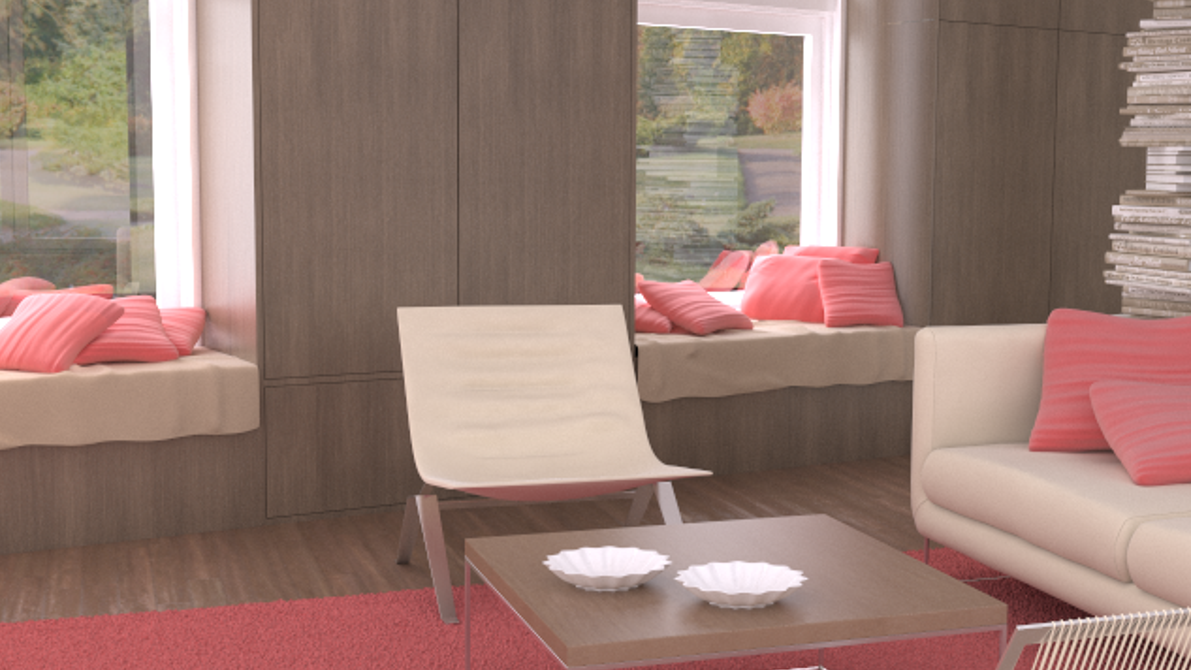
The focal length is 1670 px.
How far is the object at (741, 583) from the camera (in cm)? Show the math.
Opposite edges: (676, 580), (806, 580)
True size ≈ 24.5 cm
Apparent size = 806 − 676 = 130 px
Depth = focal length × true size / apparent size = 1670 × 24.5 / 130 = 314.7 cm
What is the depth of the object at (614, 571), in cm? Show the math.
Opposite edges: (543, 563), (670, 563)
True size ≈ 24.6 cm
Apparent size = 670 − 543 = 127 px
Depth = focal length × true size / apparent size = 1670 × 24.6 / 127 = 323.5 cm
